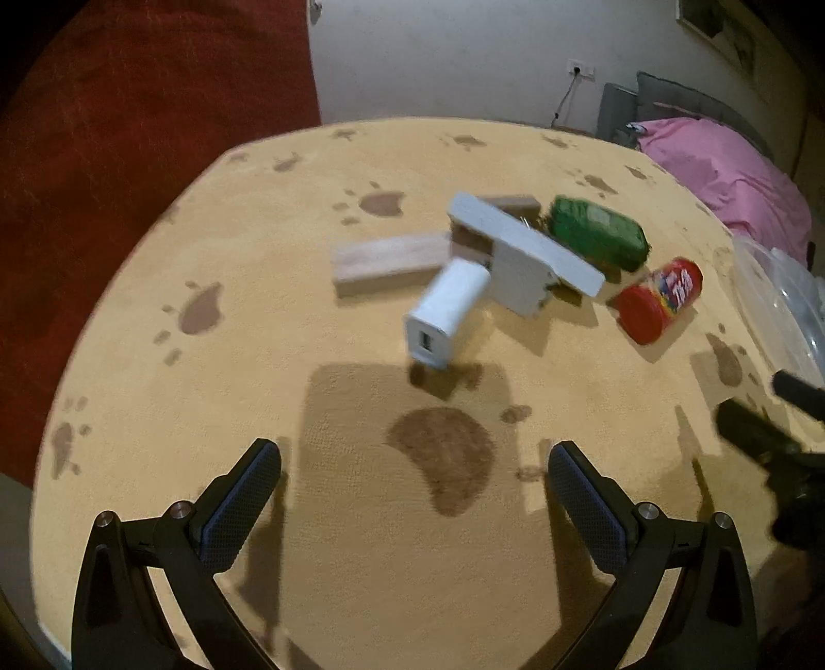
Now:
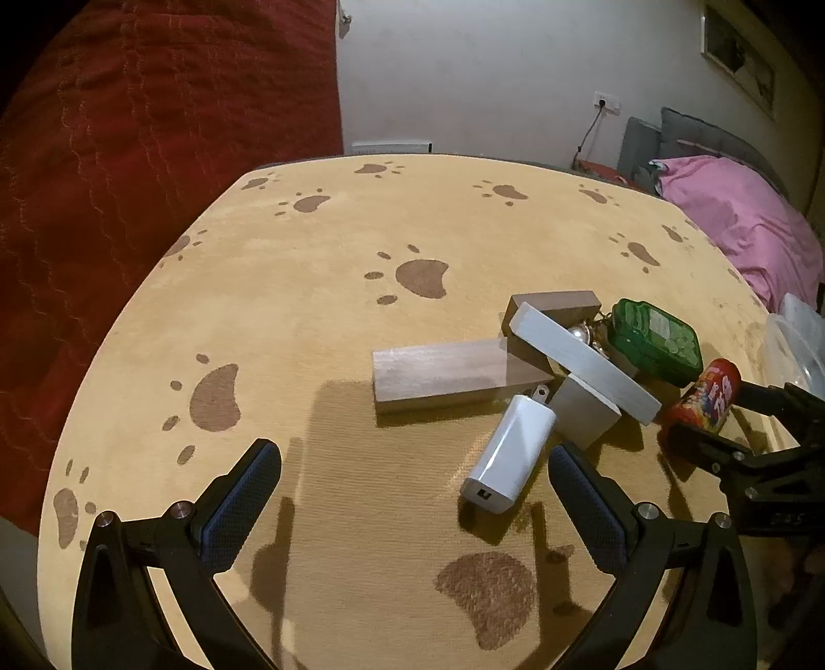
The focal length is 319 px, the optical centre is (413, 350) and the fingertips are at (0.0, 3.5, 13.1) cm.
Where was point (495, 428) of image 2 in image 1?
[433, 281]
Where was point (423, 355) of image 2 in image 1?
[375, 247]
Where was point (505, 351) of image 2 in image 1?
[449, 240]
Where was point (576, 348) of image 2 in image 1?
[508, 223]
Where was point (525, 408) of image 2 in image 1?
[462, 267]
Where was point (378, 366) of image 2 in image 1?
[336, 259]
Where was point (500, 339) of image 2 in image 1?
[445, 233]
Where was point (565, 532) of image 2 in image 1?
[518, 393]
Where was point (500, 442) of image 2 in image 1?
[437, 288]
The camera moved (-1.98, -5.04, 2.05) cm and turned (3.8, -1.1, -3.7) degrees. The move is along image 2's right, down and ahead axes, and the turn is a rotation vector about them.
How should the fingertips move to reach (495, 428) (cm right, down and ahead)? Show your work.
Same point in image 1: (433, 281)
Lens distortion: small
Without the rotation = (433, 281) rotated by (-3.8, 1.1, 3.7) degrees = (443, 304)
Disparity in y = 304 - 428 = -124 px
Pixels from centre = 304 - 350 = -46 px
Depth = (focal length * move down - pixels from centre * move ahead) / disparity = (319 * (-5.04) - (-46) * 2.05) / (-124) = (-1607.76 - (-94.3)) / (-124) = -1513.46 / (-124) = 12.2 cm
Right of the camera: about 3.3 cm
Down from the camera: about 3.2 cm
From the fingertips = (right, down, depth) - fingertips = (3.3, 3.2, 12.2) - (0.0, 3.5, 13.1) = (3.3, -0.3, -0.9) cm
Between the fingers? maybe
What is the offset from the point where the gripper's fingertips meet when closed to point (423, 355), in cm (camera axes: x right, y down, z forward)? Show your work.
Same point in image 1: (375, 247)
Lens distortion: small
Without the rotation = (375, 247) rotated by (-3.8, 1.1, 3.7) degrees = (388, 268)
Disparity in y = 268 - 355 = -87 px
Pixels from centre = 268 - 350 = -82 px
Depth = (focal length * move down - pixels from centre * move ahead) / disparity = (319 * (-5.04) - (-82) * 2.05) / (-87) = (-1607.76 - (-168.1)) / (-87) = -1439.66 / (-87) = 16.5 cm
Right of the camera = (x - centre x) * depth / focal length = (423 - 413) * 16.5 / 319 = 0.5 cm
Down from the camera = (y - centre y) * depth / focal length = (355 - 350) * 16.5 / 319 = 0.3 cm
From the fingertips = (right, down, depth) - fingertips = (0.5, 0.3, 16.5) - (0.0, 3.5, 13.1) = (0.5, -3.2, 3.4) cm
Between the fingers? no
